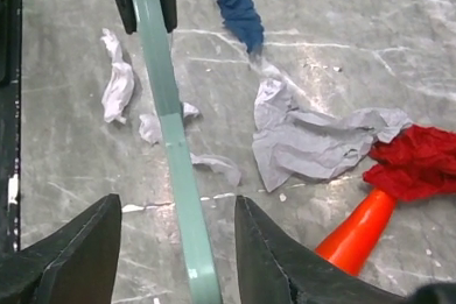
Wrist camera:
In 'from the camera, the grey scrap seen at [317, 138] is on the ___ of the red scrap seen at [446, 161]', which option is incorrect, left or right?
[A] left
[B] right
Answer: B
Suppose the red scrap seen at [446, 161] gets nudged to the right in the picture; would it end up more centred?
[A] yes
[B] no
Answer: B
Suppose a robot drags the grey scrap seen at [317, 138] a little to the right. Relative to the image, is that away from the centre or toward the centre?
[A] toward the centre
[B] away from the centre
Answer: B
